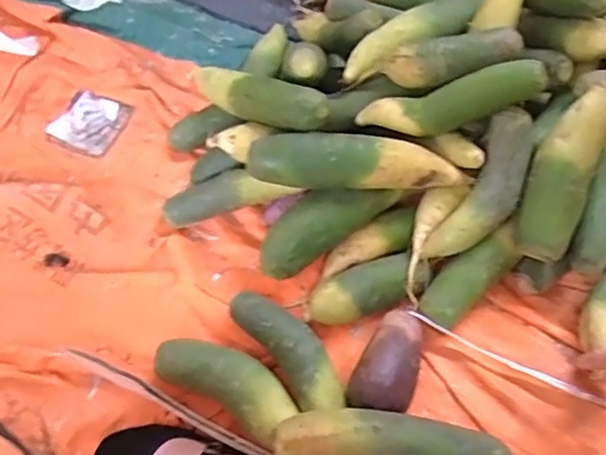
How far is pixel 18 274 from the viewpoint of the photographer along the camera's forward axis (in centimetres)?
81.9

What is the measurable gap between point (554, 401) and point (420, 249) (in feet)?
0.750

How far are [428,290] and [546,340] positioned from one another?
0.154 metres

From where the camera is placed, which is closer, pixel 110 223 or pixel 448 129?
pixel 448 129

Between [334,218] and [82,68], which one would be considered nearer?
[334,218]

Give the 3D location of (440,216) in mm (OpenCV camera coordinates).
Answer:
(170, -14, 730)

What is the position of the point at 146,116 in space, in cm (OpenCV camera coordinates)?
(-25.3, -18.0, 95.5)

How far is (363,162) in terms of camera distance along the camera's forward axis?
695 millimetres

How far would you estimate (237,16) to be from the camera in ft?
3.556

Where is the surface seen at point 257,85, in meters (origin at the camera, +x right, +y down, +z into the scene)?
(-0.058, -0.181, 0.752)

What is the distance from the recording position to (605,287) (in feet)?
2.366

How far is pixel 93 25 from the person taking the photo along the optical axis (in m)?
1.108

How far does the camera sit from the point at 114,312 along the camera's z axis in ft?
2.542

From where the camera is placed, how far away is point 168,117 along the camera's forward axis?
0.963m

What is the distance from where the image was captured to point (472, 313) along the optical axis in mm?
730

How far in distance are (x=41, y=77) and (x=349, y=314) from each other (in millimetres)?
699

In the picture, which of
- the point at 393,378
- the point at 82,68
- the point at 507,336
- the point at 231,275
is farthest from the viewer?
the point at 82,68

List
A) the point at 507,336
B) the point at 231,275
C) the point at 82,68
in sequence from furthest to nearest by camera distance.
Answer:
the point at 82,68, the point at 231,275, the point at 507,336

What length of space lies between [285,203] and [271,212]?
0.094 ft

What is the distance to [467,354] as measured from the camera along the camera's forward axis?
70.5cm

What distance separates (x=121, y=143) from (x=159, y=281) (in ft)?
0.884

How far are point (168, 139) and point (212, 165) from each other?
0.375 ft

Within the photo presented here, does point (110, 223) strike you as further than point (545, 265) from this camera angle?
Yes
